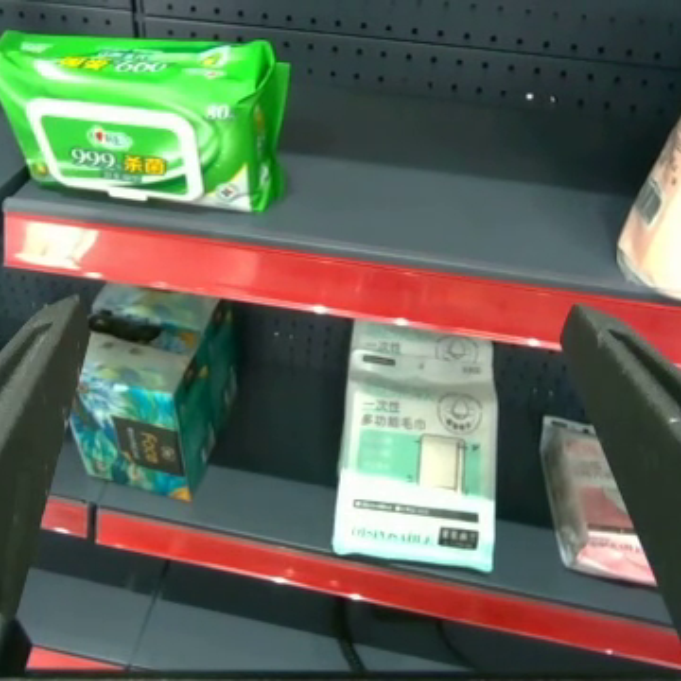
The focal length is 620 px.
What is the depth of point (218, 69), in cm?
38.3
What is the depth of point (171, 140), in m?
0.386
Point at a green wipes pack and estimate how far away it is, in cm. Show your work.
Position in the image: (133, 112)
Edges: (5, 115), (279, 128)
Apparent size = √((279 - 5)² + (128 - 115)²) = 274 px
Actual size ≈ 17.7 cm
Depth = focal length × actual size / apparent size = 620 × 17.7 / 274 = 40.1 cm
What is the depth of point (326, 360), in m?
0.829
